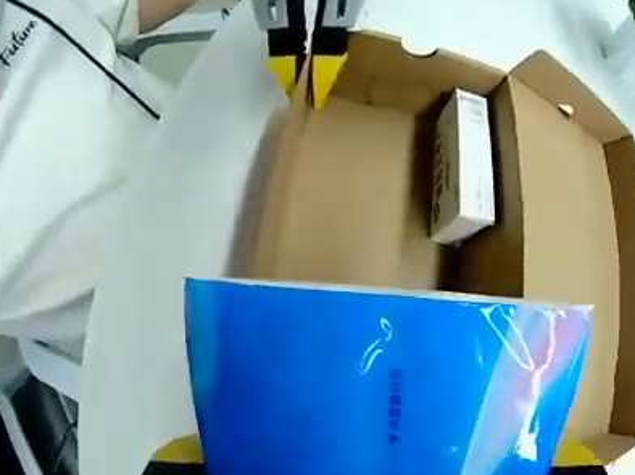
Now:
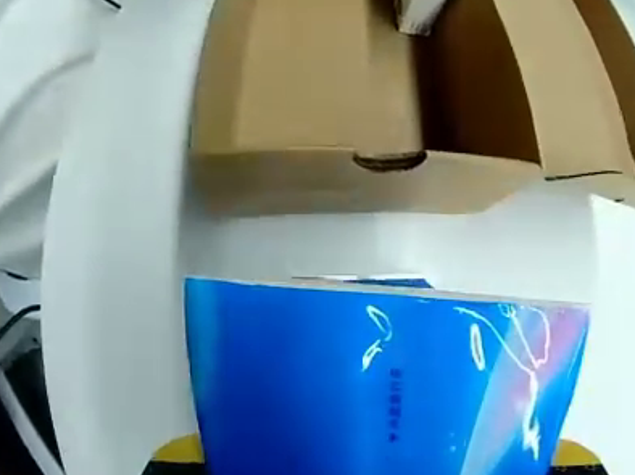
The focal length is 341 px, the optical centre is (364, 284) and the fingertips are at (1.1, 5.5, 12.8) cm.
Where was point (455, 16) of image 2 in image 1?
[486, 251]
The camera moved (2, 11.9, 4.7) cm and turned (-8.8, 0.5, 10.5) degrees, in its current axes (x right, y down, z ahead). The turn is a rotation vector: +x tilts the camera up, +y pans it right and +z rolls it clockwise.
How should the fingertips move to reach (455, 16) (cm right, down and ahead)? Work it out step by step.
Same point in image 1: (486, 251)
Lens distortion: too large to triangulate
Depth by eye ~ 18.0 cm
Right of the camera ~ 6.5 cm
Down from the camera ~ -19.1 cm
From the fingertips = (right, down, depth) - fingertips = (6.5, -19.1, 18.0) - (1.1, 5.5, 12.8) = (5.4, -24.6, 5.2) cm
Would closing now pinch that exact spot? no
